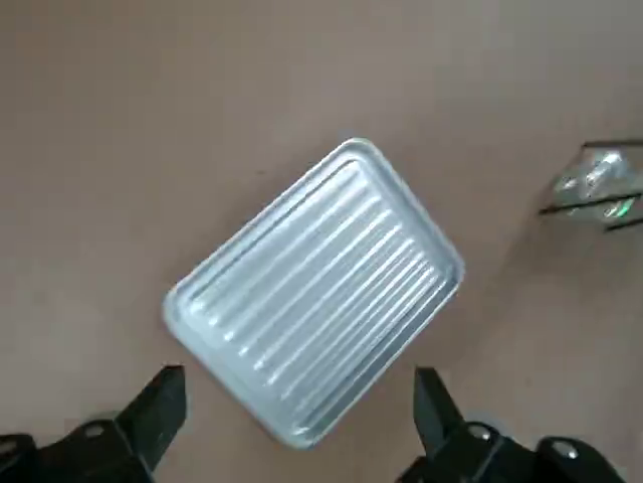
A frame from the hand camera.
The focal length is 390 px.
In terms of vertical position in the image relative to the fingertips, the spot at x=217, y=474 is further down.
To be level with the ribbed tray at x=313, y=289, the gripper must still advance 0.23 meters.
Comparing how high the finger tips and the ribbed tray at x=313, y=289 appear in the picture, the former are lower.
